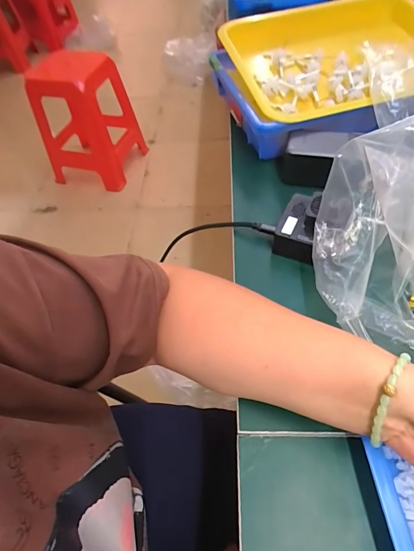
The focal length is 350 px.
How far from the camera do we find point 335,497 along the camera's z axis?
0.842ft

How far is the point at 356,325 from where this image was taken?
10.93 inches

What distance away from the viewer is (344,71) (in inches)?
19.40

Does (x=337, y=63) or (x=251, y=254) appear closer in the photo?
(x=251, y=254)

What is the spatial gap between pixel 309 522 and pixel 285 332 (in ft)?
0.45

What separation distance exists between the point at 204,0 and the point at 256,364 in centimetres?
256.7

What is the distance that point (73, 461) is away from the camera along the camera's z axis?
0.25 m

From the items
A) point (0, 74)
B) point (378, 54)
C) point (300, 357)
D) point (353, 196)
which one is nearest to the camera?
point (300, 357)

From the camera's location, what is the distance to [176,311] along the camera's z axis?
0.949 ft

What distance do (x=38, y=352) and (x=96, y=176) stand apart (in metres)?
1.46

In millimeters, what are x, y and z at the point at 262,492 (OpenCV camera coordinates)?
(42, 165, 263)

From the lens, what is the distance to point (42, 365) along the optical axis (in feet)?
0.73

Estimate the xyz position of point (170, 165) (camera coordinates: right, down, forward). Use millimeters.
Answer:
(-179, -532, 1676)

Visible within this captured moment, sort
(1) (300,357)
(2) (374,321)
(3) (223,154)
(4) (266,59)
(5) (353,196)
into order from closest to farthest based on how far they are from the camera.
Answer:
(1) (300,357) < (2) (374,321) < (5) (353,196) < (4) (266,59) < (3) (223,154)

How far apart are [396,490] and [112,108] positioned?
171.8 cm

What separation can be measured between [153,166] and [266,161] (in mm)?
1222

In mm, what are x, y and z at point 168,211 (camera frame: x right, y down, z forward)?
(-166, -280, 1503)

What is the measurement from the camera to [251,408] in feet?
0.95

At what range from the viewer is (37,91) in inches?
52.72

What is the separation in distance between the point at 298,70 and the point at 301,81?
0.107 ft

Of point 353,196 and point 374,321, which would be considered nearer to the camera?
point 374,321

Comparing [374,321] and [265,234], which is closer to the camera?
[374,321]

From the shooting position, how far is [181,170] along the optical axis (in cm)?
163.7
